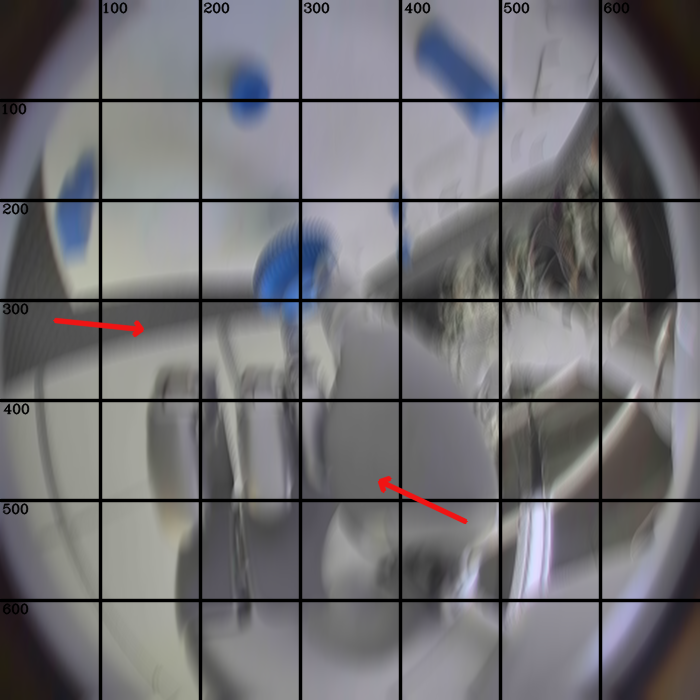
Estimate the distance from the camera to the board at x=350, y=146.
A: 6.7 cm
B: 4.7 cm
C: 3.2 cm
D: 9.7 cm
D
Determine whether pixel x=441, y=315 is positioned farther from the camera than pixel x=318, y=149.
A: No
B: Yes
B
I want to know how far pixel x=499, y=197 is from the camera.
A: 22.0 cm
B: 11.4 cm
A
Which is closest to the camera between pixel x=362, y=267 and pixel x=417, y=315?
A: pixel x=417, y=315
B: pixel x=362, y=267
B
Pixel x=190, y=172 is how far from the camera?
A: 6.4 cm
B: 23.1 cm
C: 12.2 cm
A
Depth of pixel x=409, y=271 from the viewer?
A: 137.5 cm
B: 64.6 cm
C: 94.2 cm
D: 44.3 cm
D
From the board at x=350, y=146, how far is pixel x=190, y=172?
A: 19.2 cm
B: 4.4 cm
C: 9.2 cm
C
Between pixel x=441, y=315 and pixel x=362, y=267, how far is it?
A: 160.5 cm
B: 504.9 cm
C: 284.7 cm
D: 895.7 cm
A
